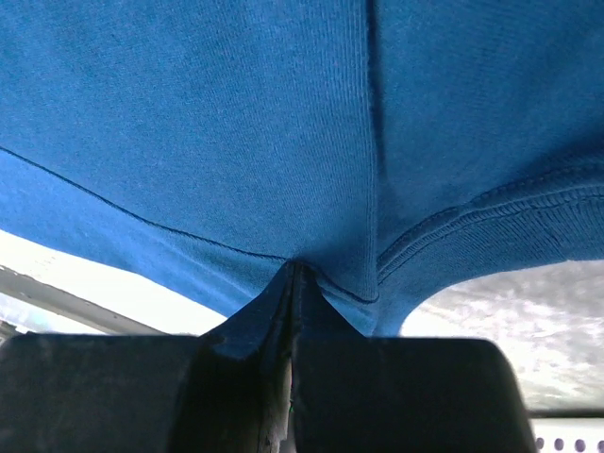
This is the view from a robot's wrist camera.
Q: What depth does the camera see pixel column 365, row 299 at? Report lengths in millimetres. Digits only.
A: 137
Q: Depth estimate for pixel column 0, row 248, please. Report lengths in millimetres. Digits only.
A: 270
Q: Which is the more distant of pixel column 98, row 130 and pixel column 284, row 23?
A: pixel column 98, row 130
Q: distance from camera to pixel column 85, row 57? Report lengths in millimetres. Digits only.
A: 90
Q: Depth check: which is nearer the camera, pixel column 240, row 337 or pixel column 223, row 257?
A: pixel column 240, row 337
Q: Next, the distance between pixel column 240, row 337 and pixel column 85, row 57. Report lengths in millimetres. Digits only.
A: 78
